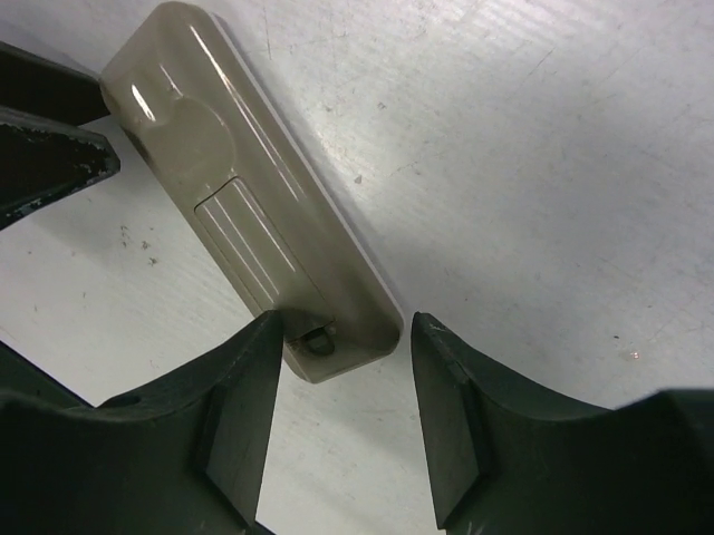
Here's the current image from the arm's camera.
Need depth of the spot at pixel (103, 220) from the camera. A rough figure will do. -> 7 inches
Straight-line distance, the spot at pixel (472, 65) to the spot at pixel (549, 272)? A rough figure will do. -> 3 inches
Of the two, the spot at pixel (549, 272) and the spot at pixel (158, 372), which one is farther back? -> The spot at pixel (158, 372)
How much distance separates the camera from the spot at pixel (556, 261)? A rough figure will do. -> 5 inches
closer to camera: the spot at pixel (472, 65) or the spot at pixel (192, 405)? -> The spot at pixel (192, 405)
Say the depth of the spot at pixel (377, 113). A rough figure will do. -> 5 inches
